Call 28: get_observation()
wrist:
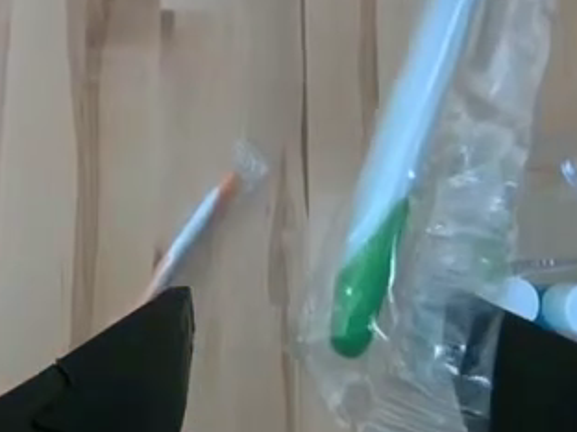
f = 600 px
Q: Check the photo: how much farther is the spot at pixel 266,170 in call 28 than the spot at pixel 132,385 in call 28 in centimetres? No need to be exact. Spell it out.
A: twenty-seven centimetres
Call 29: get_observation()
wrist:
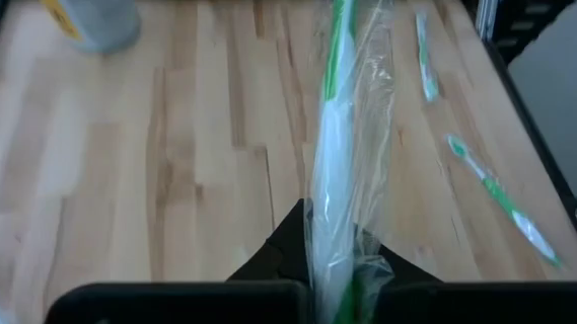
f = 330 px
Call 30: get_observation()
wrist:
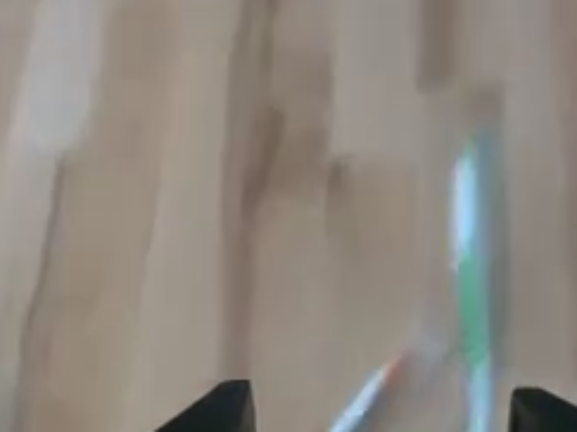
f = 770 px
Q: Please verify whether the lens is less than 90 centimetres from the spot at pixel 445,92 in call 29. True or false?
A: true
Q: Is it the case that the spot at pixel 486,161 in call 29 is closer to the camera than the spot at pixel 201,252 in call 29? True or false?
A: false
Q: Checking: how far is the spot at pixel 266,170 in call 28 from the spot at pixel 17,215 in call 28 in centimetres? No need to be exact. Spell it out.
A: fourteen centimetres
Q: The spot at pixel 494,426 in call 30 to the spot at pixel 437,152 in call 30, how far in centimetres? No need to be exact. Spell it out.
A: fourteen centimetres
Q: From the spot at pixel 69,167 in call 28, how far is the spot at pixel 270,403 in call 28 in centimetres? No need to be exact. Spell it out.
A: seventeen centimetres
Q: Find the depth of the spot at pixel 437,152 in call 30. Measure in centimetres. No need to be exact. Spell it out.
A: forty centimetres
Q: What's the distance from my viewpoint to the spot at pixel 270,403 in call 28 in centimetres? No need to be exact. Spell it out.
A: thirty-three centimetres
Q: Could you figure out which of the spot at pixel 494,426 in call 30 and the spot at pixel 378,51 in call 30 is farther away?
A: the spot at pixel 378,51 in call 30
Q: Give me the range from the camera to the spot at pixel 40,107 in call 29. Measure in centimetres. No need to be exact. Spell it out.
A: forty-one centimetres
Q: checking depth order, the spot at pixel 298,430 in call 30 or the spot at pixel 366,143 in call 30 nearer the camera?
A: the spot at pixel 298,430 in call 30
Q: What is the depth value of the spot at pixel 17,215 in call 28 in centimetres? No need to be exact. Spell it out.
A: thirty-three centimetres
